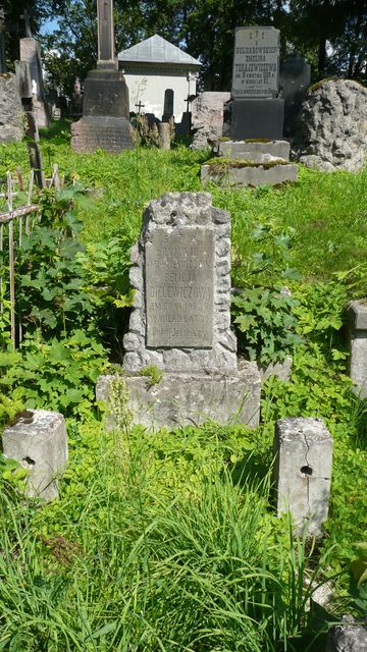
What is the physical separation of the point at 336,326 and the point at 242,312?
0.79 metres

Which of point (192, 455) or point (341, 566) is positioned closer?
point (341, 566)

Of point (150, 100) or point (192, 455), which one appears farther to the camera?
point (150, 100)

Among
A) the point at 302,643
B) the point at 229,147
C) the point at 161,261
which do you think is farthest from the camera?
the point at 229,147

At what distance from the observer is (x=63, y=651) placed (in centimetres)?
195

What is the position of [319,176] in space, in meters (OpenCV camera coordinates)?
(1.98, -2.18, 8.34)

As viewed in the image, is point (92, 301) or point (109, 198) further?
point (109, 198)

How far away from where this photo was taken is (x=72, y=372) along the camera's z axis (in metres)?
3.58

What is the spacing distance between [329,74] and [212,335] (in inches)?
1258

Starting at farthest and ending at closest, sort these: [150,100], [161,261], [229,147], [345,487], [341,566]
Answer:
[150,100], [229,147], [161,261], [345,487], [341,566]

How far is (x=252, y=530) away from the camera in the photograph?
2.34 m

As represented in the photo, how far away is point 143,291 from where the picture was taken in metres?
3.83

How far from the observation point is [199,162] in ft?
30.5

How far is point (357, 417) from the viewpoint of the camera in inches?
152

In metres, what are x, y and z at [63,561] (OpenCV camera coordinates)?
(-0.50, 0.99, 2.39)

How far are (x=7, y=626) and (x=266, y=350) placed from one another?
98.6 inches

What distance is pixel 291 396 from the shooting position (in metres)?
3.99

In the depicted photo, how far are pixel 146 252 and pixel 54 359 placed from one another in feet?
2.94

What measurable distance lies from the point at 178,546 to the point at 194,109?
1388 cm

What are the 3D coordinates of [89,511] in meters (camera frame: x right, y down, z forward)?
(-0.44, 0.87, 2.68)

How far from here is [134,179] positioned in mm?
7863

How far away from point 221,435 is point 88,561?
1.55 m

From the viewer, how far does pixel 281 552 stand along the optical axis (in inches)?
93.0
